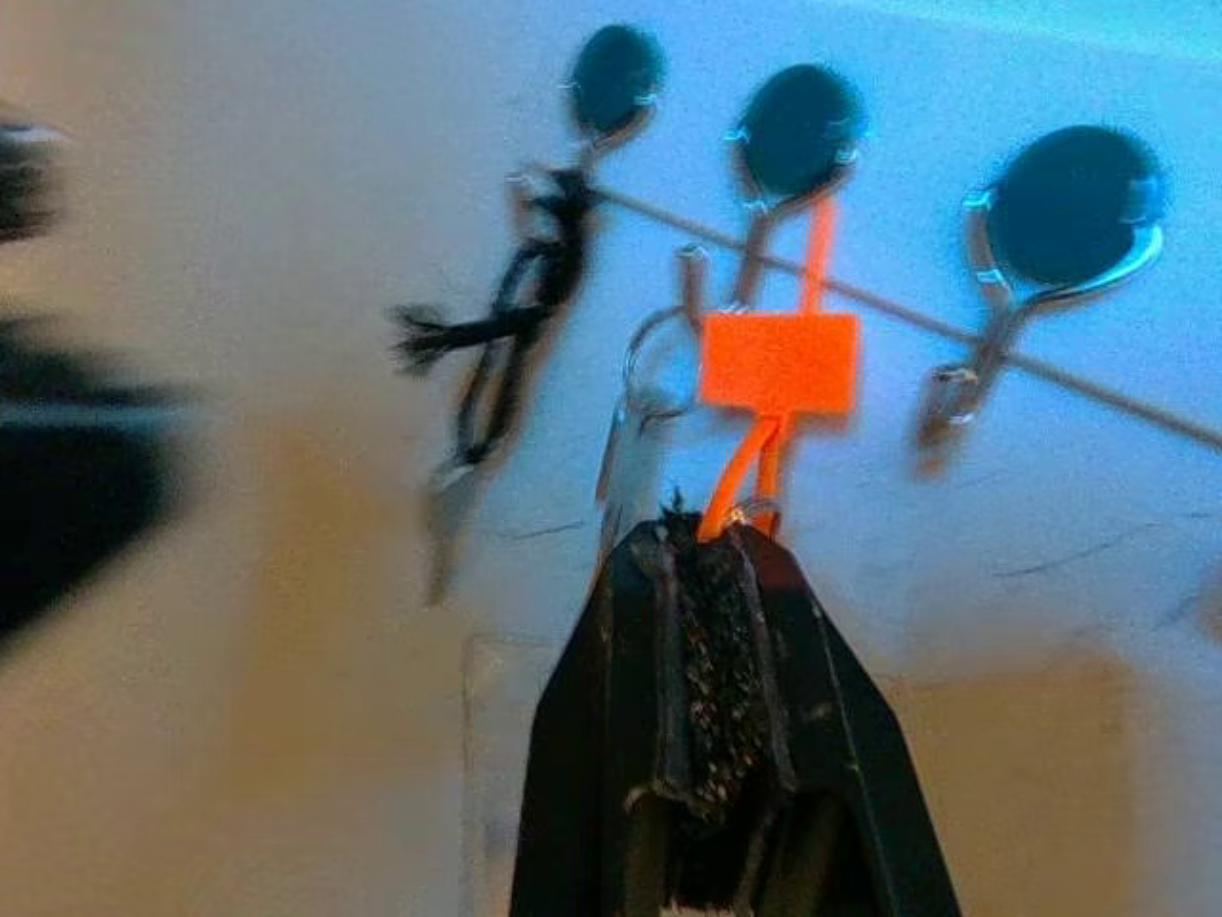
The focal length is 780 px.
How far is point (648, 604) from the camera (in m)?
0.08
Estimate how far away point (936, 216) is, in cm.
11.0
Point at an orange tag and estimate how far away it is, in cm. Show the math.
Location: (783, 363)
Edges: (701, 364), (856, 364)
Size in the image = 856 - 701 = 155 px
Real size ≈ 2.4 cm
Distance = focal length · real size / size in the image = 780 · 2.4 / 155 = 12.1 cm
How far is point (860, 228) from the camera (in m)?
0.12
